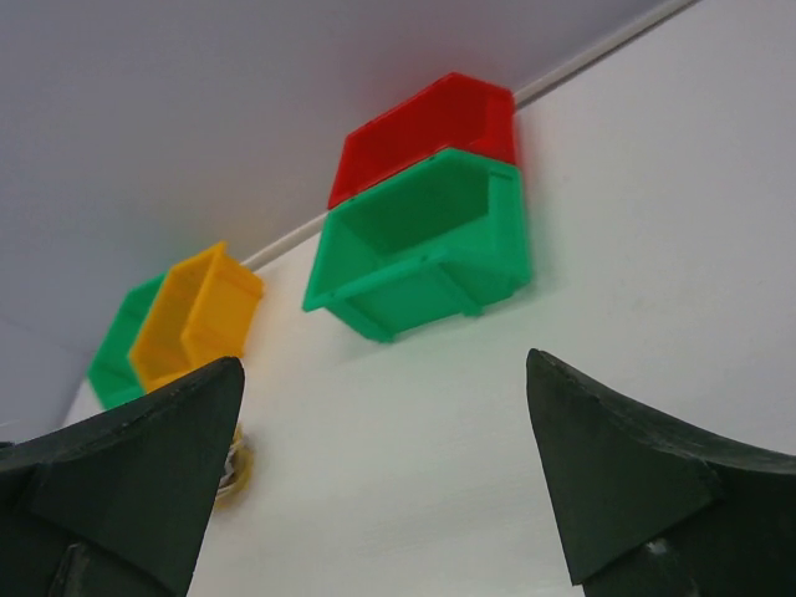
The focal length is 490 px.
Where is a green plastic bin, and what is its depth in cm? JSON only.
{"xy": [443, 264], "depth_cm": 35.0}
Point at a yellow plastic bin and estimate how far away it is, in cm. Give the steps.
Pixel: (197, 323)
Opposite edges: (132, 348), (262, 283)
Size in pixels = √((262 − 132)² + (348 − 283)²) = 145 px
Actual size ≈ 17.4 cm
Distance from the camera = focal length × actual size / size in pixels = 490 × 17.4 / 145 = 58.8 cm
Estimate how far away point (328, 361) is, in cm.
47.3
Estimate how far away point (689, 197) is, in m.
0.343
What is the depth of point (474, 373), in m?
0.367
